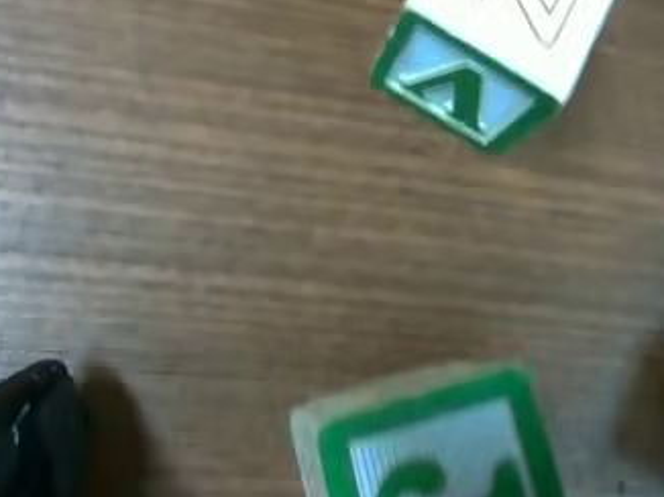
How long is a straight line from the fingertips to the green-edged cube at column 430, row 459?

Around 12 mm, I'd say.

